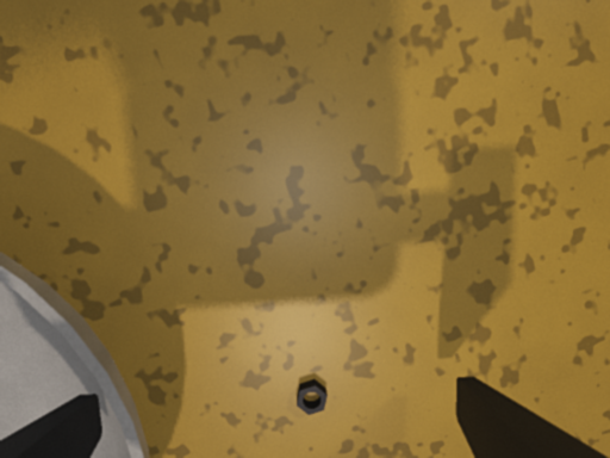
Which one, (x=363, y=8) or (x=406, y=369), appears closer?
(x=363, y=8)

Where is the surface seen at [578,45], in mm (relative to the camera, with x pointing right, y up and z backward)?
(85, 57, -139)

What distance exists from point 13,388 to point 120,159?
0.279ft

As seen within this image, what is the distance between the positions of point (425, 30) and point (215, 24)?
64 mm

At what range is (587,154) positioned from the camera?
14.5 centimetres

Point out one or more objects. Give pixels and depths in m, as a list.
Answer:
- nut [311, 404]: 0.155 m

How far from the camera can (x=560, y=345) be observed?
6.16 inches

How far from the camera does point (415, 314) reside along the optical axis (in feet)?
0.50

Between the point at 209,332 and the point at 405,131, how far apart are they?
0.09 m

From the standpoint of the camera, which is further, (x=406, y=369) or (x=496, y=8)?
(x=406, y=369)

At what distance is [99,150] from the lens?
141 mm

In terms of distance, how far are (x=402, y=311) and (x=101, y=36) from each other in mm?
129

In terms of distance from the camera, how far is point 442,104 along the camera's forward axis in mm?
141

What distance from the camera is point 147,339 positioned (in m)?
0.15

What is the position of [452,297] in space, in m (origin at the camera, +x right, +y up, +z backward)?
(0.050, -0.023, -0.152)

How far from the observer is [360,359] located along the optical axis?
0.16 metres

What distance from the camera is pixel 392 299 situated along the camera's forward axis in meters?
0.15
